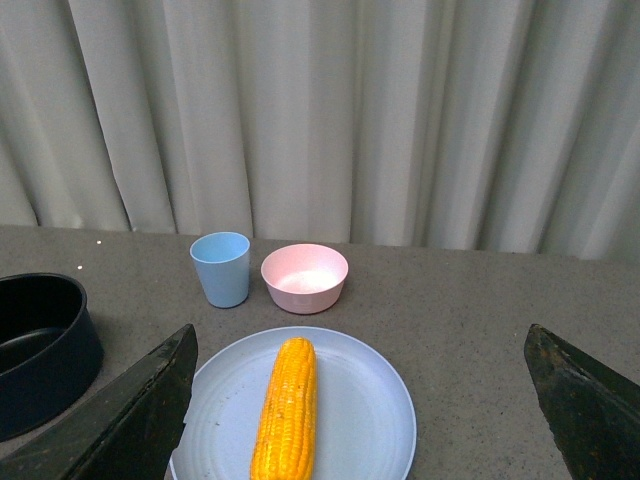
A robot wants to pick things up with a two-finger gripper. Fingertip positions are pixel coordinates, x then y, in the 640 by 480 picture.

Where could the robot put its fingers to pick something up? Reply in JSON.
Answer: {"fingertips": [[189, 278], [257, 271]]}

